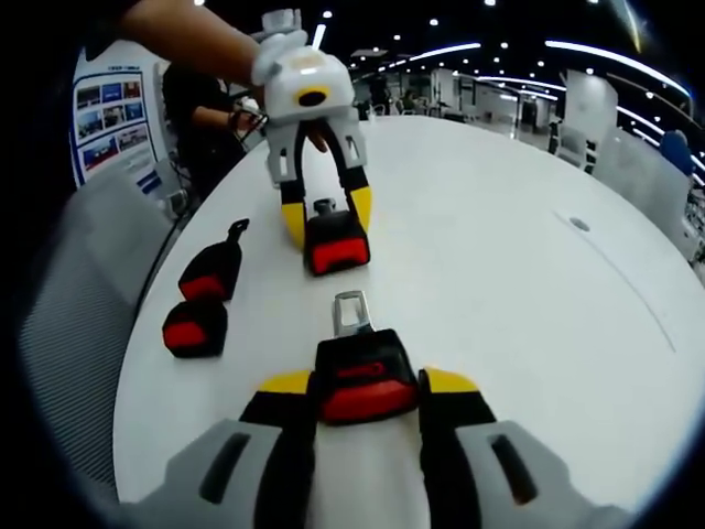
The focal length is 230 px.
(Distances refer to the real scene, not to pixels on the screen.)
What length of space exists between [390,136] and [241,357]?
2.521 ft

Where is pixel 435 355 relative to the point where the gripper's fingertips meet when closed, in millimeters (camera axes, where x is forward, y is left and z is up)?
(6, -42, 10)

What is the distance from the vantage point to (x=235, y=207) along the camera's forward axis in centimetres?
33.9

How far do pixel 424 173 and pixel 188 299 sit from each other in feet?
1.27

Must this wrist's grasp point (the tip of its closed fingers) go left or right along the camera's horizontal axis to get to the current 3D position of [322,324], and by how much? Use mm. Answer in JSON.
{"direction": "left", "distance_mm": 31}

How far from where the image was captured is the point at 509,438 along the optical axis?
0.146ft

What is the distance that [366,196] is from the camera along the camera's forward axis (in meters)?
0.21

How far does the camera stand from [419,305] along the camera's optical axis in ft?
0.53

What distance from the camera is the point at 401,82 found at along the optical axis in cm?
425.6

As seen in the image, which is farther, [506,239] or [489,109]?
[489,109]

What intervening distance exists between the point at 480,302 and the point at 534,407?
8.9cm

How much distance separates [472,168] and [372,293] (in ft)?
1.26

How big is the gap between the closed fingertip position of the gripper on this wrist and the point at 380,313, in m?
0.05

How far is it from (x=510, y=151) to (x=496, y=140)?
18.7 centimetres

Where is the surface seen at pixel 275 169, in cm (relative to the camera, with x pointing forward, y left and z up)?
(19.1, 7.9, 9.4)

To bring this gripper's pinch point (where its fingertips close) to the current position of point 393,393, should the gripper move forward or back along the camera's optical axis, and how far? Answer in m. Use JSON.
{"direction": "back", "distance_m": 0.031}

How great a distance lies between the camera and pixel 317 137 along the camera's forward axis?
0.23 meters

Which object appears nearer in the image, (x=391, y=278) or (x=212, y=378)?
(x=212, y=378)

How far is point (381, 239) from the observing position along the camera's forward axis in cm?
22.6

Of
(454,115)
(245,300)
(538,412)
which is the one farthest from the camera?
(454,115)

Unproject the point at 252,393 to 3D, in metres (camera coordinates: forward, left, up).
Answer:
(0.118, 0.067, -0.076)

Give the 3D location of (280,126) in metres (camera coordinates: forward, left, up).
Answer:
(0.177, 0.075, 0.134)

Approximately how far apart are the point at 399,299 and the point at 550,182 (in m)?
0.49

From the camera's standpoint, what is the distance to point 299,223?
205 mm

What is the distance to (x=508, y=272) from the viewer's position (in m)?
0.18

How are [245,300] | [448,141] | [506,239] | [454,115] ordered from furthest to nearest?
[454,115]
[448,141]
[506,239]
[245,300]

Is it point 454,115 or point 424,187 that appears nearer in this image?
point 424,187
